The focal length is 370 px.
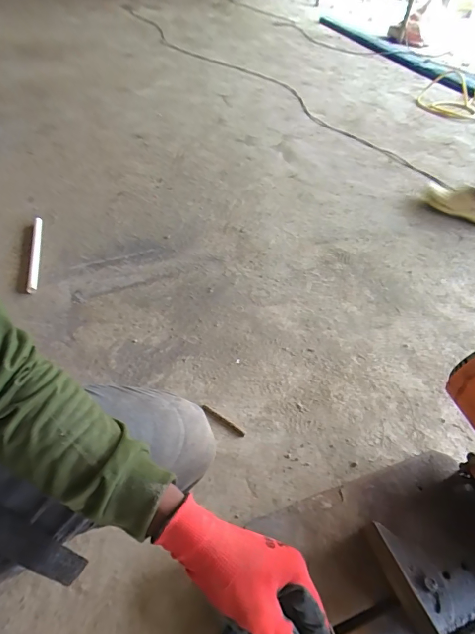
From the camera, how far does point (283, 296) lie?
1021 millimetres

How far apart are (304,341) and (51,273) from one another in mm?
725

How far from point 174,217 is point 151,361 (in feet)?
1.923

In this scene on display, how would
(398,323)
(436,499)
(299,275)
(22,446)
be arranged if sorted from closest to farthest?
(22,446), (436,499), (398,323), (299,275)

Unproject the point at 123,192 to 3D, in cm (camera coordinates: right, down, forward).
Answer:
(-40.1, -43.5, 129.7)

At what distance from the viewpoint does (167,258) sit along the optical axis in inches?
43.10

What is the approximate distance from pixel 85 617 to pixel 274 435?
0.417m

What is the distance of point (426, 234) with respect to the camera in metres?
1.244

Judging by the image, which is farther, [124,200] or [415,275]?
[124,200]

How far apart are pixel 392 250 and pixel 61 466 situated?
1.131 metres

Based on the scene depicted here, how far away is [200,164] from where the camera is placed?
1.498 meters

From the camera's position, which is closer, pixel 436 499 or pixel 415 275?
pixel 436 499

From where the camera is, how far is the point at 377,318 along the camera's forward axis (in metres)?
0.988

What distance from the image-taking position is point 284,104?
201.3 centimetres

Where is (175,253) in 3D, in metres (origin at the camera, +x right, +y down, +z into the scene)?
(-0.186, -0.189, 1.107)

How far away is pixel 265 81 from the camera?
224.2cm

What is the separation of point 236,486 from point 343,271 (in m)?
0.692

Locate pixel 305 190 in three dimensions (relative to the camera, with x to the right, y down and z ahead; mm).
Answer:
(257, -477, 1393)

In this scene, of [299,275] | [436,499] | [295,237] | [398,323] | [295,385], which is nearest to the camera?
[436,499]

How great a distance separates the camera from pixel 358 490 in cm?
62.3

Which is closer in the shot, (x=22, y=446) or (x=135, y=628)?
(x=22, y=446)

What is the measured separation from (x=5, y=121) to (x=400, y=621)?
216.0 centimetres

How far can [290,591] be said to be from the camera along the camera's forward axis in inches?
12.22
